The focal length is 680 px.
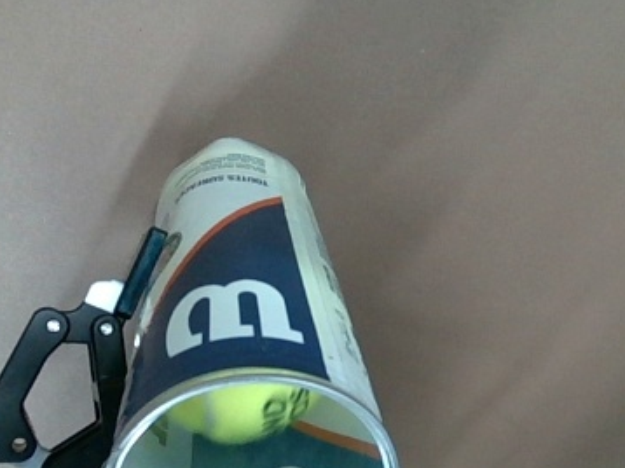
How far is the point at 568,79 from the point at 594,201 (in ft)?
0.234

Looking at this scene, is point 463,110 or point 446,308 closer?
point 463,110

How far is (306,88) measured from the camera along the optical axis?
331 mm

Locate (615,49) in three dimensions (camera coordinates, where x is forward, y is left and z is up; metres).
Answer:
(0.344, -0.148, 0.089)

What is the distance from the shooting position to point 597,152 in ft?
1.198

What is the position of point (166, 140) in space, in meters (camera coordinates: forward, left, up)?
(0.332, 0.071, 0.045)

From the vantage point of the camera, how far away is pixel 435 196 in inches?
14.29

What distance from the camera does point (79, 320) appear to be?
0.781ft

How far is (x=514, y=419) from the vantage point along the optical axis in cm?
43.4

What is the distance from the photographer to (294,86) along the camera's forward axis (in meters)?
0.330

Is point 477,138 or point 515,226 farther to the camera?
point 515,226

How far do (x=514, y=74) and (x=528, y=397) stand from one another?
0.205 metres

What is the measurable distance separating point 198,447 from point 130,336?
0.075m

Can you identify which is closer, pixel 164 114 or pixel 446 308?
pixel 164 114

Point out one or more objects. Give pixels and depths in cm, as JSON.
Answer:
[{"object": "yellow-green tennis ball", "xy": [245, 407], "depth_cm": 20.4}]

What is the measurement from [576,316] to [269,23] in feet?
0.810

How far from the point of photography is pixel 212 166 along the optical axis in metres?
0.285

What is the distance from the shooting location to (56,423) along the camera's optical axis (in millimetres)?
387
